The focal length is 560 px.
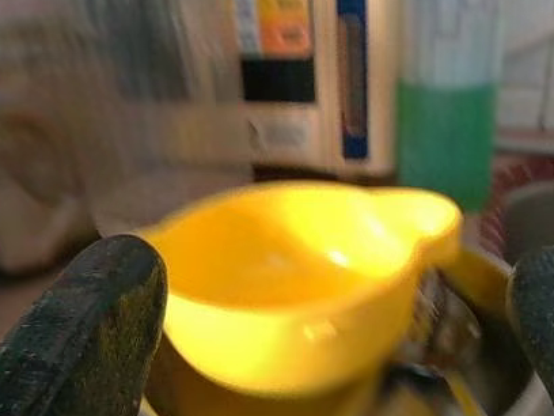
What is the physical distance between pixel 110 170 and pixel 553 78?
36.3 centimetres

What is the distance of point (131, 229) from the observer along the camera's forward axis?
29.4 cm

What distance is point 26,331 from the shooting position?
0.07m

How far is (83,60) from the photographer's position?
0.26m

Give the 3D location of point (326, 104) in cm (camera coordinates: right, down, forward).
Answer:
(3.1, -6.3, 33.7)

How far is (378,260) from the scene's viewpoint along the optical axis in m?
0.22

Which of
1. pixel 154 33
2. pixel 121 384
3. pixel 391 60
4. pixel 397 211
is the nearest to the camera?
pixel 121 384

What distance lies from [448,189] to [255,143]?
12.8 cm

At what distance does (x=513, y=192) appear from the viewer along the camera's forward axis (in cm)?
37.3

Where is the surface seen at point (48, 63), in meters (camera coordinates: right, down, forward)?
(-0.108, -0.068, 0.266)

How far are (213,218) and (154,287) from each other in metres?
0.15

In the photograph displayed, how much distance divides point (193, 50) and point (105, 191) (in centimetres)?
8.5

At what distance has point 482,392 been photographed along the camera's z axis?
0.18 m

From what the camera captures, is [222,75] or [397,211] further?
[222,75]

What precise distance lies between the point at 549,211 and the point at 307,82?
0.656 feet

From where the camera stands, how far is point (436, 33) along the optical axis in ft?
0.96

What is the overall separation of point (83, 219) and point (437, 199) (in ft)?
0.62

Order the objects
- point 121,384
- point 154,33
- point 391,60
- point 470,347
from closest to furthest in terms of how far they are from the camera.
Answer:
1. point 121,384
2. point 470,347
3. point 154,33
4. point 391,60

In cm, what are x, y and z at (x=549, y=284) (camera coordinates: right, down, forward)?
(4.4, 1.2, 8.6)

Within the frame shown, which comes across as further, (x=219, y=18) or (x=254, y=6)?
(x=254, y=6)

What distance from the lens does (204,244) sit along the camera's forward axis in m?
0.23

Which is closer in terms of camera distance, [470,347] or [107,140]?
[470,347]

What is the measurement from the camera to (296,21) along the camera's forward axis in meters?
0.32
